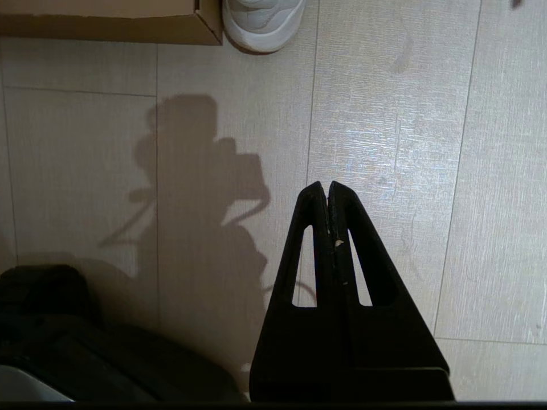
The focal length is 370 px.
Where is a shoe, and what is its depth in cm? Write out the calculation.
Position in the image: (260, 20)
Edges: (224, 26), (298, 26)
Size in pixels = 298 - 224 = 74 px
Real size ~ 8.8 cm
Depth = focal length * real size / size in pixels = 370 * 8.8 / 74 = 44.0 cm
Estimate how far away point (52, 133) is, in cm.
48.2
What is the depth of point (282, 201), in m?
0.493
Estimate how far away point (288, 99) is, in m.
0.470
